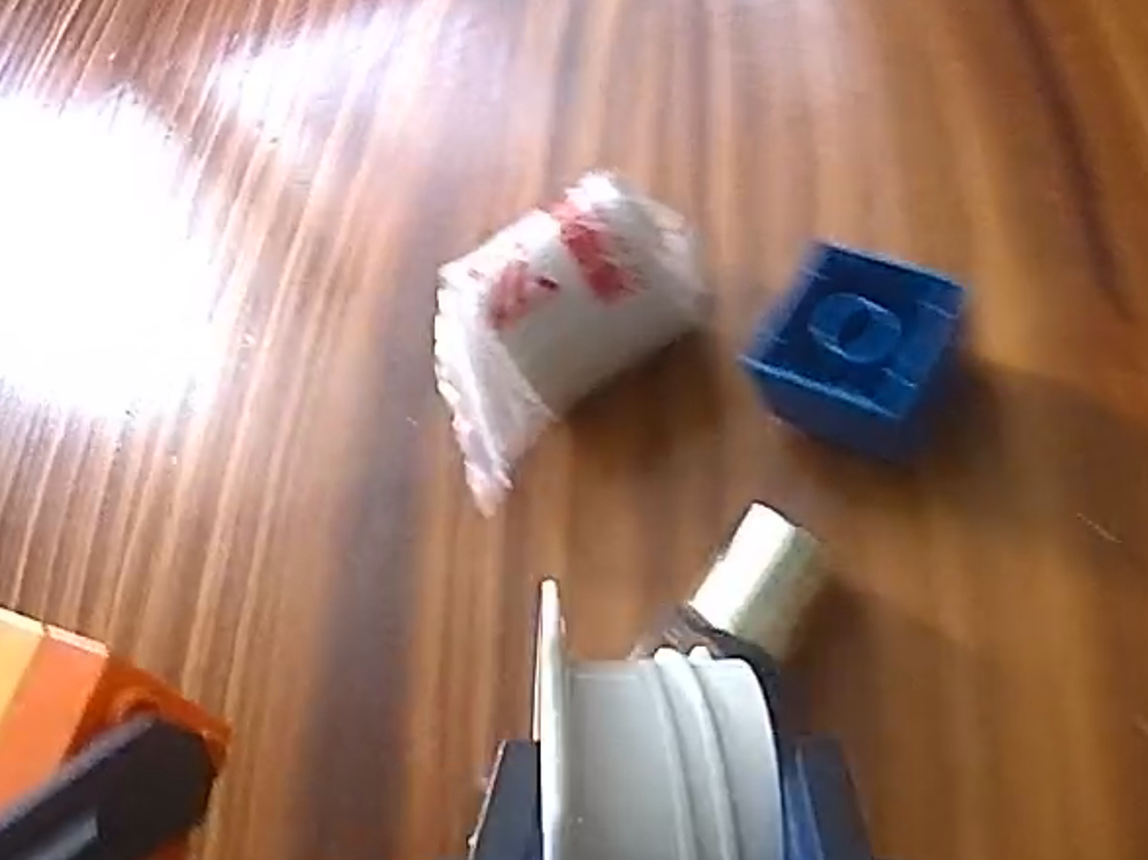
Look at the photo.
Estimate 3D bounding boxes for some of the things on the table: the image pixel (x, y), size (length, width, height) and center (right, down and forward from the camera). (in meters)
- blue toy brick: [859, 357]; [0.035, 0.035, 0.023]; [0.056, -0.012, 0.227] m
- white wrapped candy: [574, 292]; [0.064, 0.033, 0.038]; [-0.002, -0.017, 0.251] m

